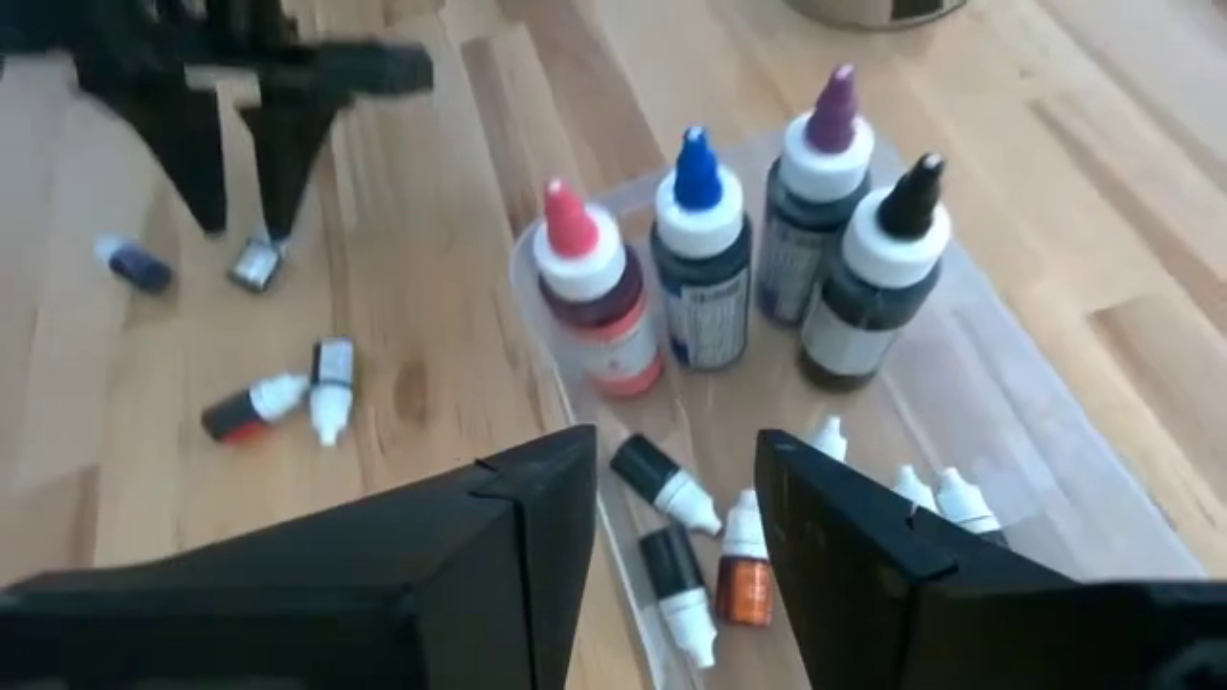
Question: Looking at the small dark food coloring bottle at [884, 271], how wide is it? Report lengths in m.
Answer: ~0.031 m

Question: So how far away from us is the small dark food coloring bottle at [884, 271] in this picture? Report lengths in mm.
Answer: ~184 mm

